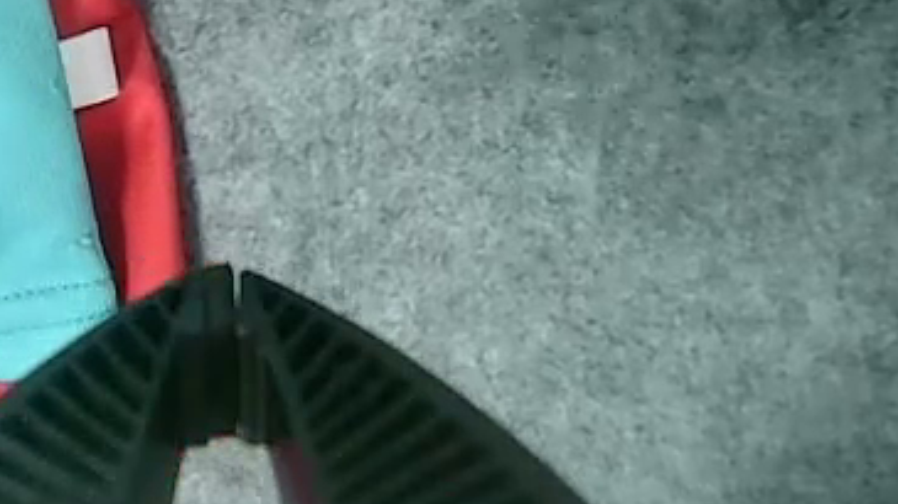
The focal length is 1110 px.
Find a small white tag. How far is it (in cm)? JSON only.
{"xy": [87, 52], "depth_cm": 20.3}
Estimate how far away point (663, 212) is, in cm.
19.9
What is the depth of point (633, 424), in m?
0.202
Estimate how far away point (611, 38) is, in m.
0.198
